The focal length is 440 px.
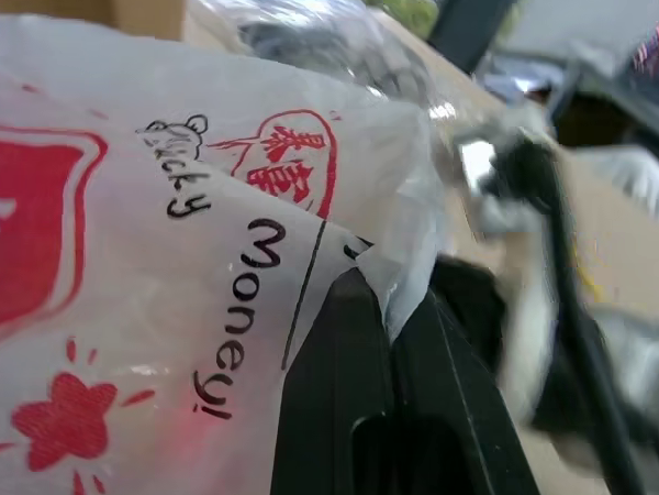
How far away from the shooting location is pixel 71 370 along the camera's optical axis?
4.11 inches

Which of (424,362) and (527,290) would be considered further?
(527,290)

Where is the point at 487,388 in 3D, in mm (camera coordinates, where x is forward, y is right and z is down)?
(62, 23, 20)

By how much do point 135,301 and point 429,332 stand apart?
7.4cm

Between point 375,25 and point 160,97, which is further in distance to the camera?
point 375,25

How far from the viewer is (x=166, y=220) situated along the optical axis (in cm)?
11.0

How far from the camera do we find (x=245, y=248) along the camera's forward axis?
0.102 meters

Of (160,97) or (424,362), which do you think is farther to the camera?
(160,97)

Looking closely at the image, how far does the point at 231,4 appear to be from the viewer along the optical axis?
1.457 feet

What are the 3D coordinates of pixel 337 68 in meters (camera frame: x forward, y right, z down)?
(0.420, 0.008, -0.173)

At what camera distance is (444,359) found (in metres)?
0.065

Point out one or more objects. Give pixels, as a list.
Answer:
- printed film [144, 239]

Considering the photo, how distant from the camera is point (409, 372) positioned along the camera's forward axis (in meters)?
0.063

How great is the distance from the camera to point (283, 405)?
61 millimetres

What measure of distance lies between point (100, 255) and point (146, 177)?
0.078 ft

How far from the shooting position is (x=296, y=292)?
0.321 ft

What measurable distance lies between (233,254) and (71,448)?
0.200ft

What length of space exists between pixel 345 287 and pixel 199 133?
96 millimetres
